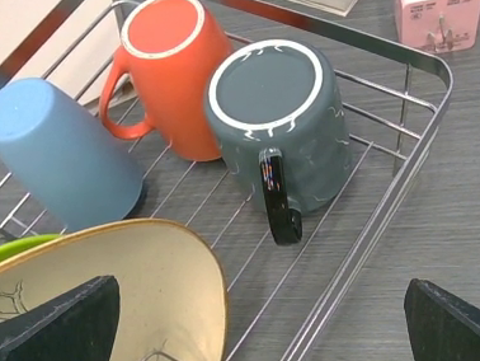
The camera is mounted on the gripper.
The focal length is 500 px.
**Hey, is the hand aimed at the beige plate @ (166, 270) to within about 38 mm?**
no

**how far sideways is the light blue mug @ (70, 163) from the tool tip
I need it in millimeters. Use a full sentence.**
Laterally, the light blue mug @ (70, 163) lies away from the gripper tips by 128 mm left.

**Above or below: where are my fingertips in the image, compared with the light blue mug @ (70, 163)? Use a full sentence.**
In the image, the fingertips are below the light blue mug @ (70, 163).

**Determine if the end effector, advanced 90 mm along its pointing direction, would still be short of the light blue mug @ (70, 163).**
yes

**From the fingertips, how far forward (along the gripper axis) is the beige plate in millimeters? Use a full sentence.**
The axial distance from the jaws to the beige plate is 66 mm.

